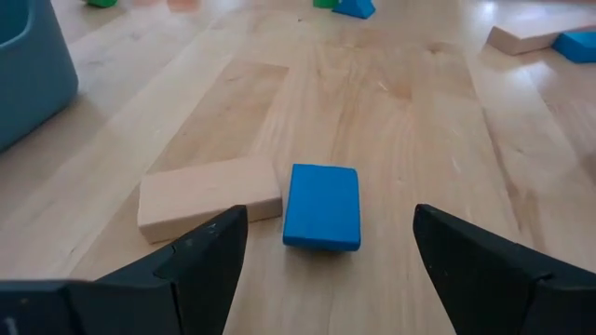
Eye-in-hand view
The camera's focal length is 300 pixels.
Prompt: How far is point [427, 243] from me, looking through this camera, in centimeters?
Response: About 9.6 centimeters.

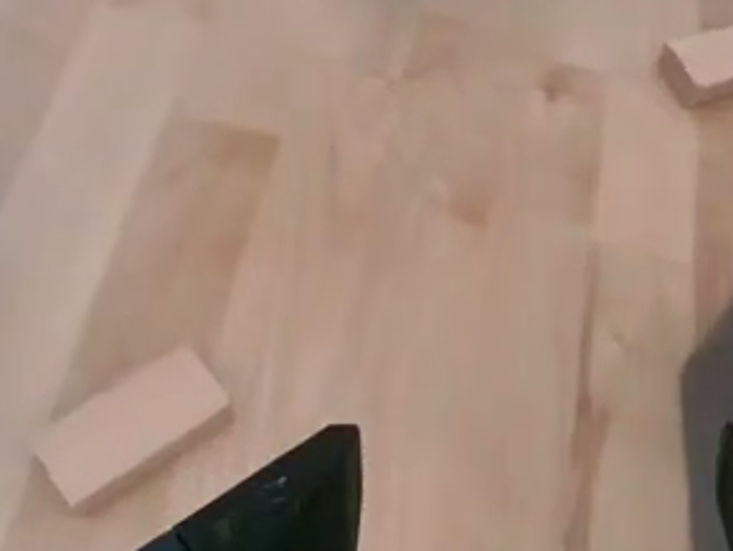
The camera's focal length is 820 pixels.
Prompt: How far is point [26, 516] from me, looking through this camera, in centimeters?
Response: About 28.0 centimeters.

